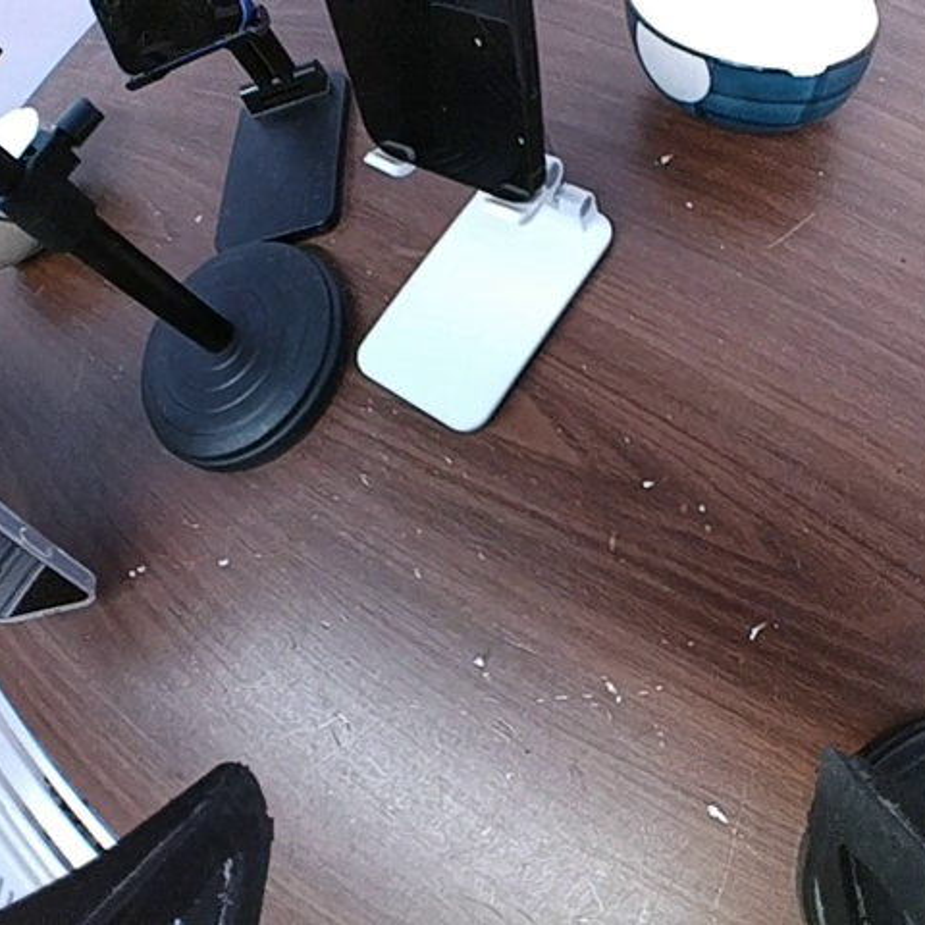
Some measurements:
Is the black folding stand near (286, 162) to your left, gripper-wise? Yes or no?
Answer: yes
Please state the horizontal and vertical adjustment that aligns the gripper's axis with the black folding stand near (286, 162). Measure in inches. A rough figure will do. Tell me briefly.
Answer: You'd move 5 in to the left and 4 in up.
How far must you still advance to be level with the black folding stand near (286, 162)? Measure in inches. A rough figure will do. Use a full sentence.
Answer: In the pointing direction, the distance still to close between the jaws and the black folding stand near (286, 162) is 11 in.
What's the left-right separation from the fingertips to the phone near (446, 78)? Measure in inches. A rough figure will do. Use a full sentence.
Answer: Relative to the jaws, the side-to-side position of the phone near (446, 78) is 1 in to the left.
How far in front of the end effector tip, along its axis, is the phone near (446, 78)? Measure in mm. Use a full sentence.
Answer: The forward offset of the phone near (446, 78) from the gripper's fingertips along the gripper's axis is 125 mm.
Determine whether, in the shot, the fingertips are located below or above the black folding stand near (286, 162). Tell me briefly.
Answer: In the shot, the fingertips are below the black folding stand near (286, 162).
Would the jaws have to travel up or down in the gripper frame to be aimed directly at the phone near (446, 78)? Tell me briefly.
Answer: You'd move up.
